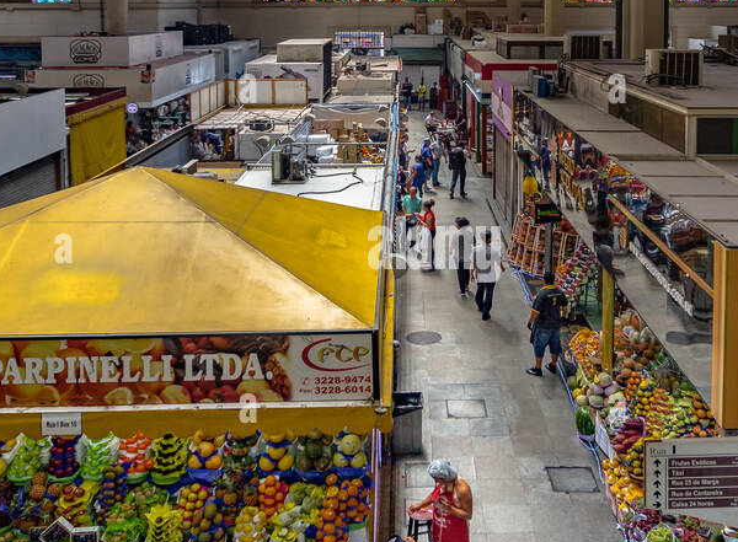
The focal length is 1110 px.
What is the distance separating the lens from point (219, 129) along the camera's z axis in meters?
16.3

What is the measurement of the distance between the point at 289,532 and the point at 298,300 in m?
1.36

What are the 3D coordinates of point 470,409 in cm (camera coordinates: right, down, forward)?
(104, 142, 1127)

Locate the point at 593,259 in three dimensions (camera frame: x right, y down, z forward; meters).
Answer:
(2.49, -0.12, 12.21)

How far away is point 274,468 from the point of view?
6.57 metres

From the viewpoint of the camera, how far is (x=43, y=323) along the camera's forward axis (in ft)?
19.2

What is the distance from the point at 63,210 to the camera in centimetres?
699

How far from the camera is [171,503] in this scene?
6.60m

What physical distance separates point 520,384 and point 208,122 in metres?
7.99

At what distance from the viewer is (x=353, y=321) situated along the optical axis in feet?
19.3

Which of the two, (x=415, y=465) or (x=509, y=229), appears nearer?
(x=415, y=465)

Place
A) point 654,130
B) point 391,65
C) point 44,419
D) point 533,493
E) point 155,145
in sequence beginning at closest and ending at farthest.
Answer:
1. point 44,419
2. point 533,493
3. point 654,130
4. point 155,145
5. point 391,65

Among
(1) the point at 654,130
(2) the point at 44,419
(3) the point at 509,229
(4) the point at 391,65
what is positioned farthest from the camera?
(4) the point at 391,65

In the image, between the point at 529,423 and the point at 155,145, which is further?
the point at 155,145

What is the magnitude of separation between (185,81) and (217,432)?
70.9 feet

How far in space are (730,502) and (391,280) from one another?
437cm

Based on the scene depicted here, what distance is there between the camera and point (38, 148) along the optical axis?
61.0ft

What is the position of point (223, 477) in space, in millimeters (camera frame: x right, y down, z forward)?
(-865, 1234, 6647)

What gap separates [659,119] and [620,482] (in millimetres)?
3796

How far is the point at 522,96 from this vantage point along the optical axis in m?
17.5

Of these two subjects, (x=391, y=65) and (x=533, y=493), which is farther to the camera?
(x=391, y=65)

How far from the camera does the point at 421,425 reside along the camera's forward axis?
1038cm

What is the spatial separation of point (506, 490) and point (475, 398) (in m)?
2.57
